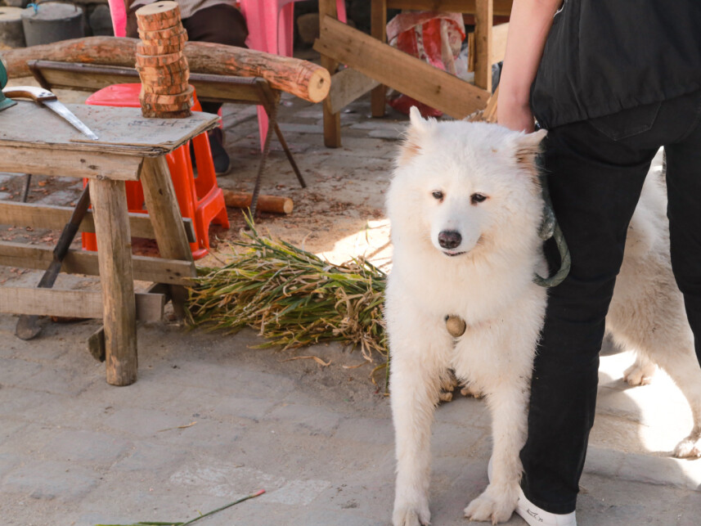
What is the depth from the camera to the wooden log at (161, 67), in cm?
312.3
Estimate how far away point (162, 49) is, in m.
3.115
